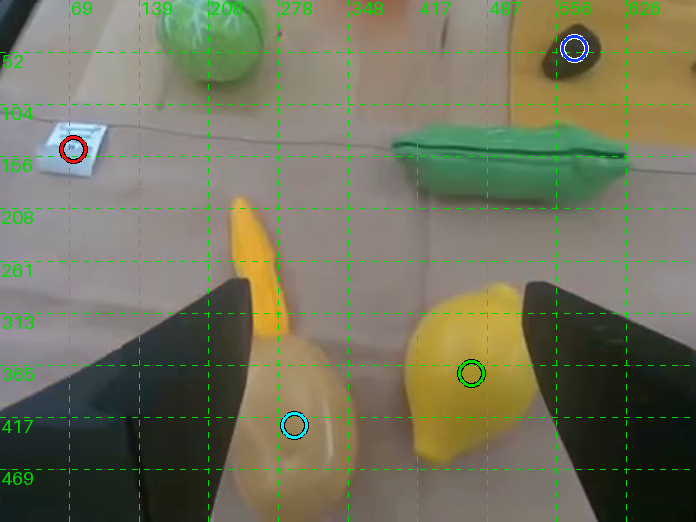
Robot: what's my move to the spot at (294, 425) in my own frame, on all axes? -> 2.5 cm to the left; 5.7 cm down; 3.3 cm forward.
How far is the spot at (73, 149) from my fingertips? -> 20.3 cm.
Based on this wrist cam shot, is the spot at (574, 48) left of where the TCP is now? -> No.
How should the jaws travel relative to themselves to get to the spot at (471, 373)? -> 2.9 cm to the right; 4.6 cm down; 4.2 cm forward.
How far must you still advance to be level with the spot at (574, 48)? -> 17.9 cm.
